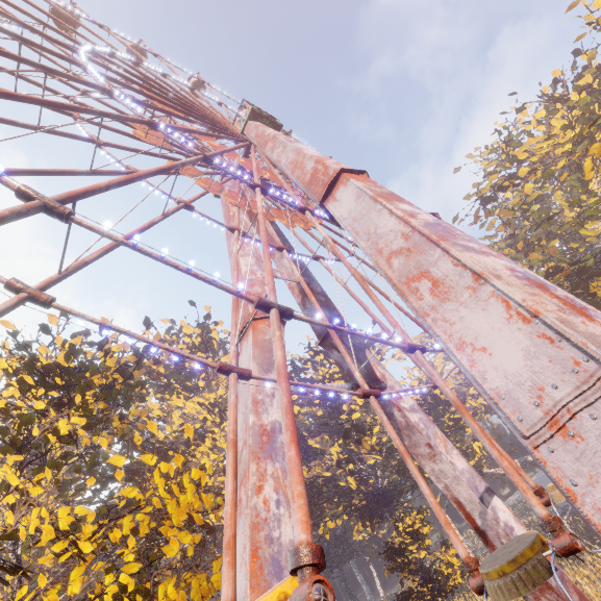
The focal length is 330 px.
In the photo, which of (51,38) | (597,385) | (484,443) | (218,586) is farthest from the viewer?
(51,38)

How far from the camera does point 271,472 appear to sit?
8.15 metres

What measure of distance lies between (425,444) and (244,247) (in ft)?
37.1

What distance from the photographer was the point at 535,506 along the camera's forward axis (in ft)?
20.5

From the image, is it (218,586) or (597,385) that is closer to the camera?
(597,385)

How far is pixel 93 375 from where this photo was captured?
14.3m

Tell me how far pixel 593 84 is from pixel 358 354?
2873 centimetres

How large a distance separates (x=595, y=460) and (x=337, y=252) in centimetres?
979

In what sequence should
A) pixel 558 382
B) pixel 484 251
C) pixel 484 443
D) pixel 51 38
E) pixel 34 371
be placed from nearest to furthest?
pixel 558 382
pixel 484 251
pixel 484 443
pixel 34 371
pixel 51 38

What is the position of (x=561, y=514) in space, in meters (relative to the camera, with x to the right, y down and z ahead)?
(35.14, 28.73, 44.97)

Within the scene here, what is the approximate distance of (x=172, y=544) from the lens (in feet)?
29.9

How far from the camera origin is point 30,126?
11.6m

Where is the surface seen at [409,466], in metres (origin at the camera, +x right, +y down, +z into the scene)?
(2.74, 4.16, 8.35)

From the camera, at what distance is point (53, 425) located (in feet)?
42.2

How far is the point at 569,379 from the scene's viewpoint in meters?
3.07

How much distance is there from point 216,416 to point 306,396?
10.1m

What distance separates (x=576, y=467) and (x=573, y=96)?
35460 mm

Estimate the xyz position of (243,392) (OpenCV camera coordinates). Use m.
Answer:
(-1.81, 2.88, 10.40)

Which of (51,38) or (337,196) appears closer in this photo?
(337,196)

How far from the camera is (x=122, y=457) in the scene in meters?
11.2

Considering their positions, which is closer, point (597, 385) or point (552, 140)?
point (597, 385)

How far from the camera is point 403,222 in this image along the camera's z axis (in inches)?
242

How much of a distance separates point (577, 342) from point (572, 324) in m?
0.27
